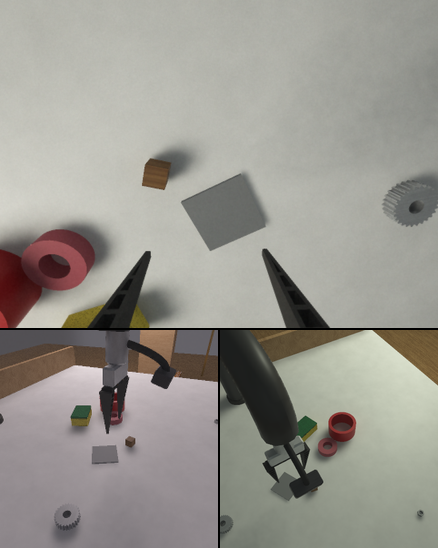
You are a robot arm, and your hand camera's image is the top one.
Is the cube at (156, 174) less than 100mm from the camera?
no

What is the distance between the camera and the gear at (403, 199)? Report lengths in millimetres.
230mm

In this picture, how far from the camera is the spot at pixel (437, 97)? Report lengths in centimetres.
21.7cm

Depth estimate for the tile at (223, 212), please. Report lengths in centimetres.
23.0cm

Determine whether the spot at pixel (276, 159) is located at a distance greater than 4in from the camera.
yes

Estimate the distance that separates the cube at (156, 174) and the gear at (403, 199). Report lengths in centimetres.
25.3cm

